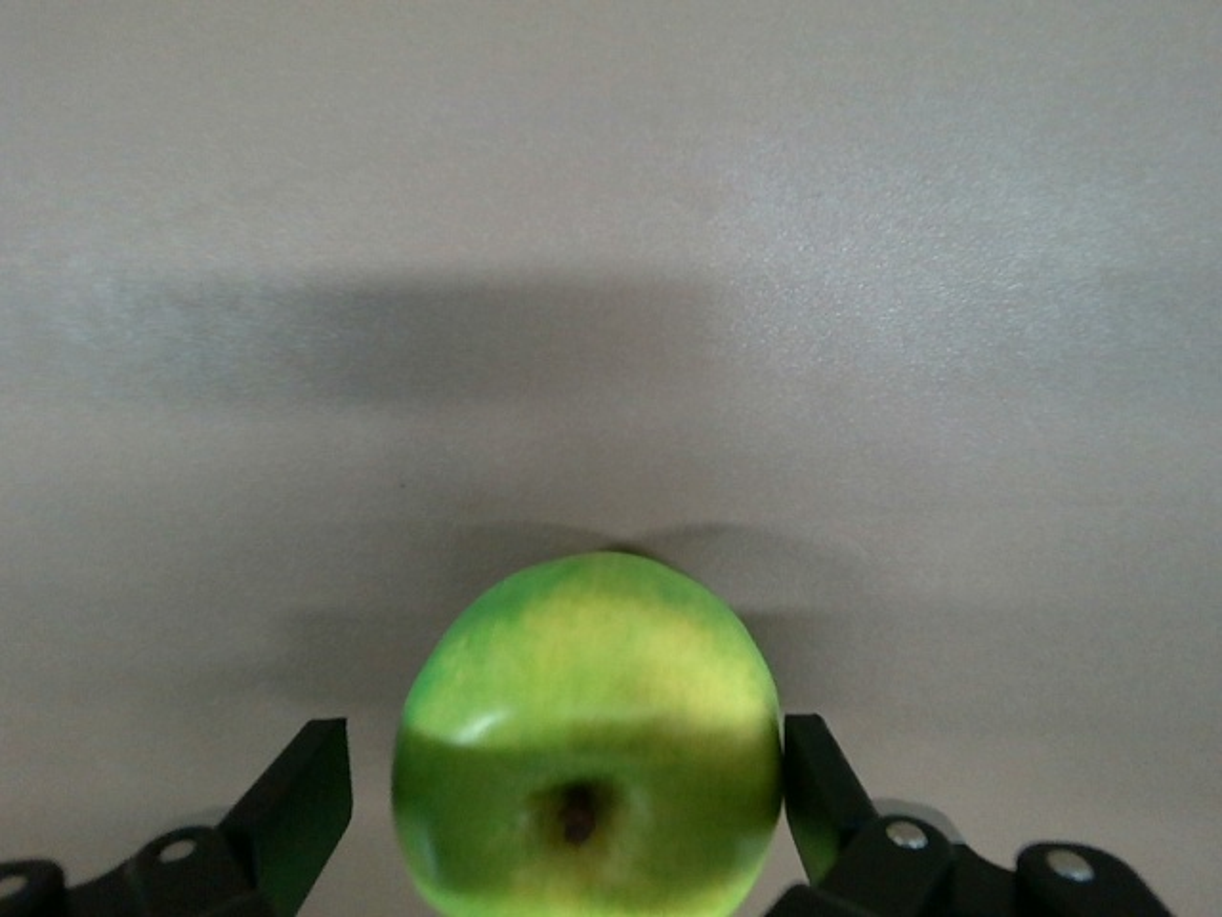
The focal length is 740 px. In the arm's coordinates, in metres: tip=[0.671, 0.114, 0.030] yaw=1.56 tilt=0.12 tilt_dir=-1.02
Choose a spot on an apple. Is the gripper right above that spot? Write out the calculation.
Apple: pixel (587, 744)
Spot straight below the gripper: (566, 730)
Error right in the image ≈ 0.010 m
Error up in the image ≈ 0.018 m
Image right, in the arm's axes = (cos(yaw), sin(yaw)) = (cos(1.56), sin(1.56)) = (0.011, 1.000)
Image up, in the arm's axes = (-sin(yaw), cos(yaw)) = (-1.000, 0.011)
Move = error right × image right + error up × image up = 0.010 × (0.011, 1.000) + 0.018 × (-1.000, 0.011) = (-0.018, 0.010) m
Goal = tip + move = (0.671, 0.114) + (-0.018, 0.010) = (0.653, 0.124) m
Length of the move = √((-0.018)² + 0.010²) = 0.021 m
Lined up (within 0.02 m)? 0.021 ≥ 0.02, so no
